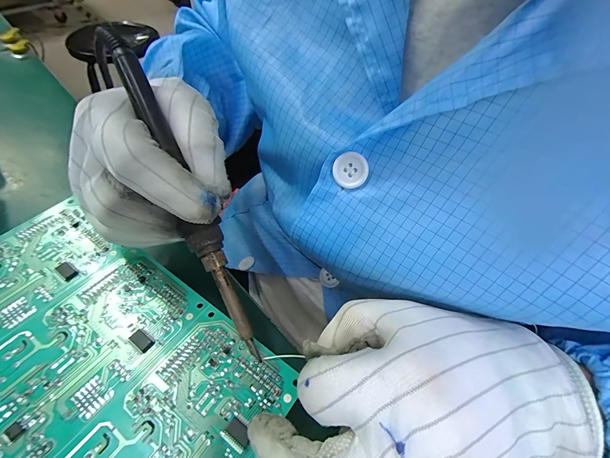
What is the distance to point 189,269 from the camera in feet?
0.83

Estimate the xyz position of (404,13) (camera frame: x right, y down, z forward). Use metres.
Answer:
(0.049, -0.107, 0.153)

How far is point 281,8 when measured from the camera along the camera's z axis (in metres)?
0.19

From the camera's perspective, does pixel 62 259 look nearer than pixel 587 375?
No

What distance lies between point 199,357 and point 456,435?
5.18 inches

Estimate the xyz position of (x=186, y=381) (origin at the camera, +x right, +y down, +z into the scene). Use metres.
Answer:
(-0.064, 0.082, 0.168)

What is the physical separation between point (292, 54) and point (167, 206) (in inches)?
4.67

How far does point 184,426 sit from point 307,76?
0.20 metres

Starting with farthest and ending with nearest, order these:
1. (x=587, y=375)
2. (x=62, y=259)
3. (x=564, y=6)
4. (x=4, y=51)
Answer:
(x=4, y=51), (x=62, y=259), (x=587, y=375), (x=564, y=6)

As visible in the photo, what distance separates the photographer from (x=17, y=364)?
16.8 centimetres

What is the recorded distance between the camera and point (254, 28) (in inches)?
7.67

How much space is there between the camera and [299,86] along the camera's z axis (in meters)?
0.19

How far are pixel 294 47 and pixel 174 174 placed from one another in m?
0.11

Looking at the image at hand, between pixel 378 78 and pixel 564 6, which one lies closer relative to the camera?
pixel 564 6

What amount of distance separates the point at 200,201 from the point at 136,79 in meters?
0.08

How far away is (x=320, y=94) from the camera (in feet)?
0.61

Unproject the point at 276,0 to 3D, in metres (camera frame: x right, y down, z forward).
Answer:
(-0.017, -0.141, 0.191)

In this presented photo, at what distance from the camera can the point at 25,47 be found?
1.441 feet

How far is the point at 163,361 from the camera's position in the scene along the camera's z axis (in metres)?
0.17

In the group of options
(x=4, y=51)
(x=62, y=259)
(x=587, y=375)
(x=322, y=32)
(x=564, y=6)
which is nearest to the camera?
(x=564, y=6)

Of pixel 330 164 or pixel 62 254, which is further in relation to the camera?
pixel 62 254

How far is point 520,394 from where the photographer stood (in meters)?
0.13

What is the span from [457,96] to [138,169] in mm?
142
